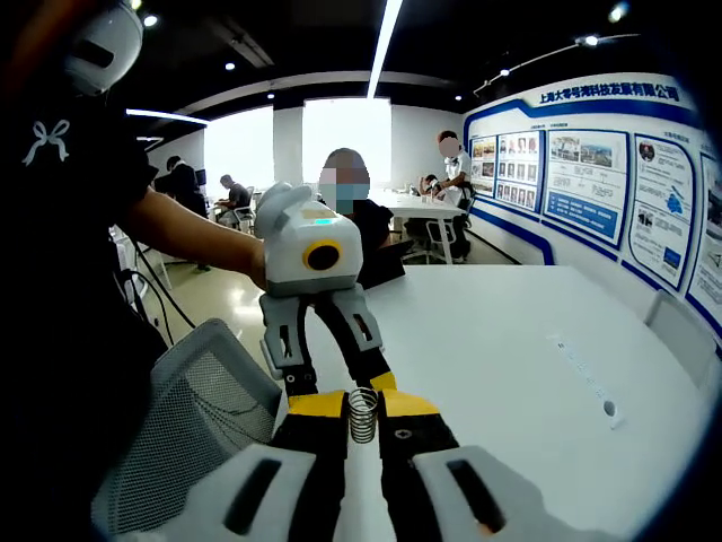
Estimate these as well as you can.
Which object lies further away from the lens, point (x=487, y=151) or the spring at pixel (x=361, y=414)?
point (x=487, y=151)
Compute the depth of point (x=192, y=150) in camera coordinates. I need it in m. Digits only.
3.7
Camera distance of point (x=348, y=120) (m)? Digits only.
3.8
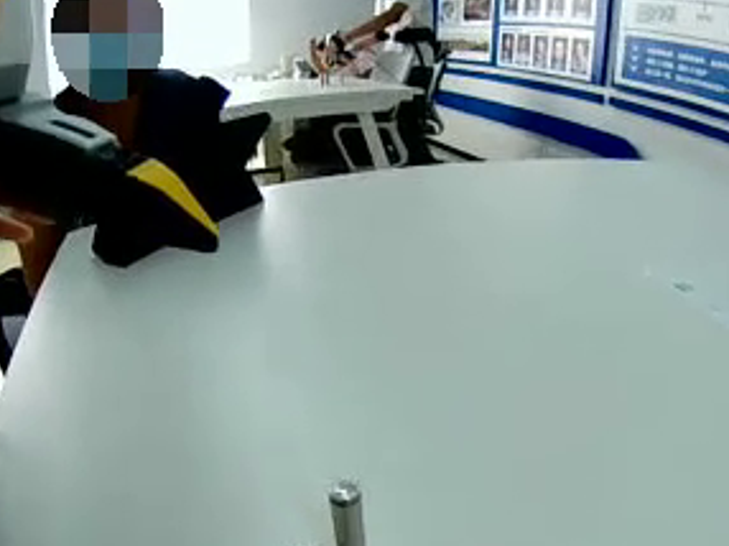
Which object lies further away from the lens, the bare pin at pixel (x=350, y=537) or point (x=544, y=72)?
point (x=544, y=72)
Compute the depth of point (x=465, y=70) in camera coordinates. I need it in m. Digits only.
4.0
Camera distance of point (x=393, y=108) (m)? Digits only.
2.4
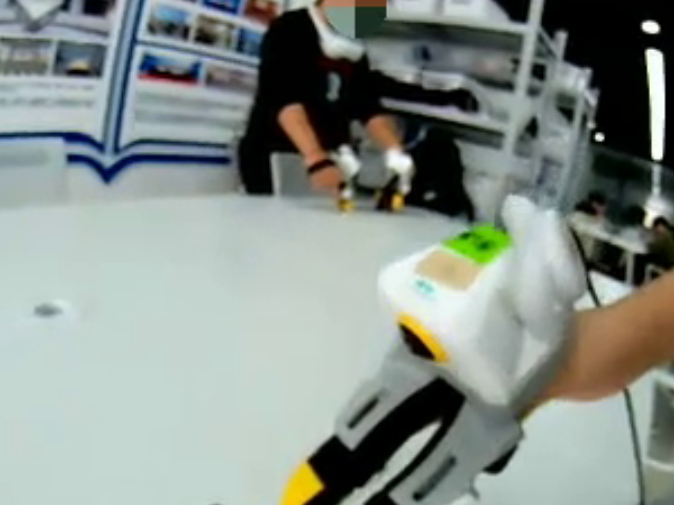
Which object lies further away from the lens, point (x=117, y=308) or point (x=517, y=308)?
point (x=117, y=308)
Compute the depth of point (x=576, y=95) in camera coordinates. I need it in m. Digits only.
2.9
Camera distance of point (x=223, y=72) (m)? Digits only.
2.5
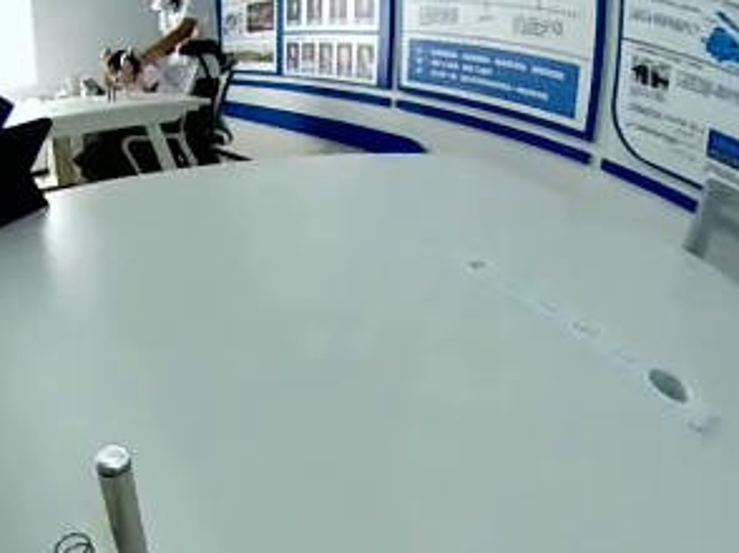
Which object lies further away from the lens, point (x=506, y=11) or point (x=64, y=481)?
point (x=506, y=11)
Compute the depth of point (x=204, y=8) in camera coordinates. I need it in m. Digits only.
2.4
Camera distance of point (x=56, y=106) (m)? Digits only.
2.3
